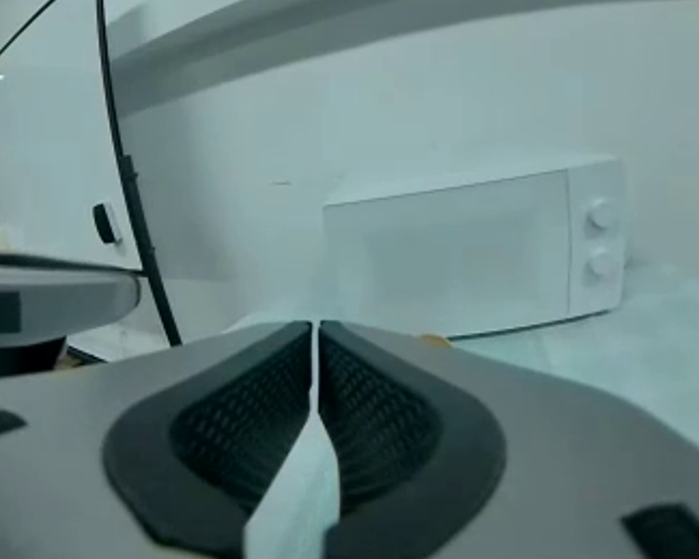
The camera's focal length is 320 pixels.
Where in the image do you see the microwave, and how far from the camera (in mm)?
Answer:
x=480, y=250, 460 millimeters
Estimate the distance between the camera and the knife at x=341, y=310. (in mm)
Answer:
I can't see the knife here.
